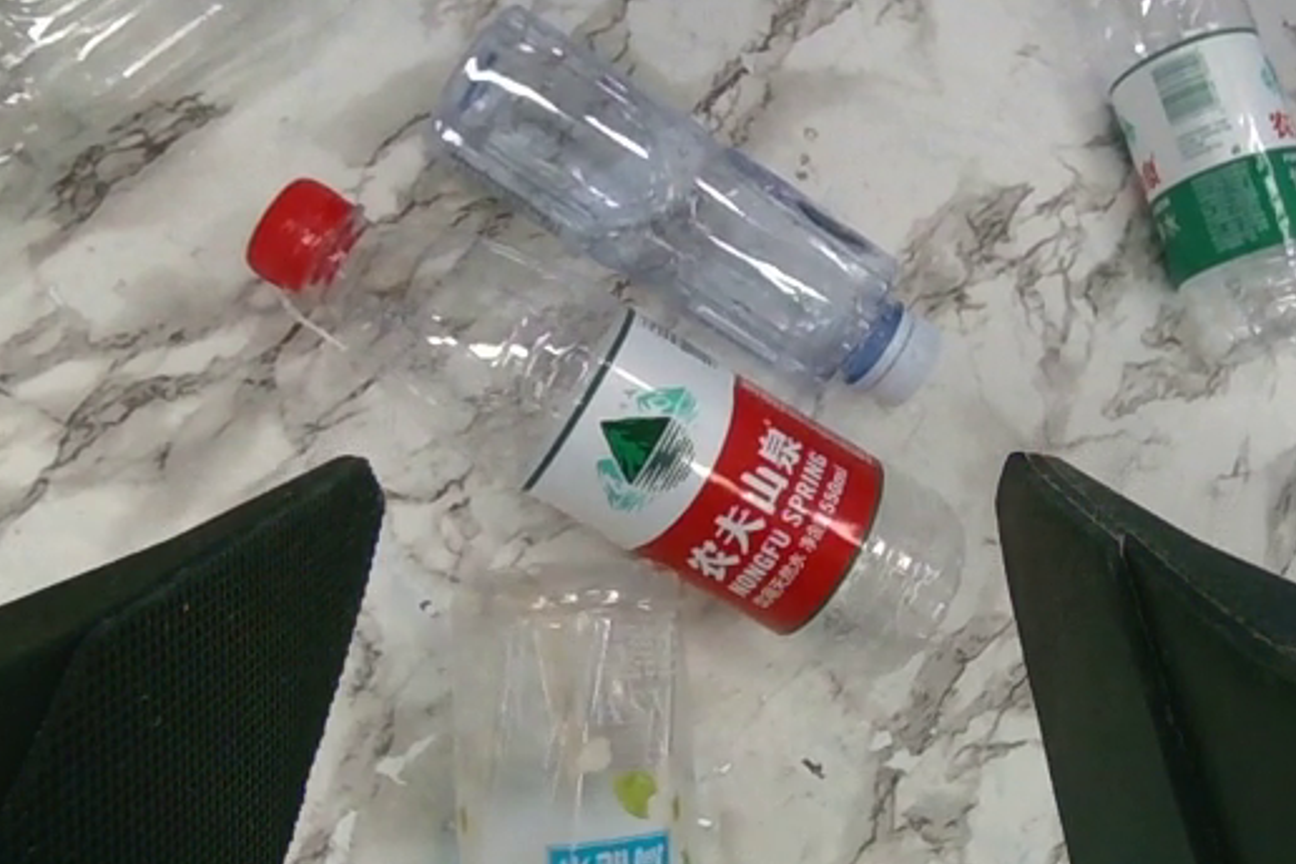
If the label located at (1204, 116) and the bottle located at (651, 197) were both pushed leftward across the camera's view, which of the label located at (1204, 116) or the bottle located at (651, 197) would be in the lead? Answer: the bottle
Which way does the label located at (1204, 116) travel if it's shoved outward, away from the photo's middle, right or left? Answer: right
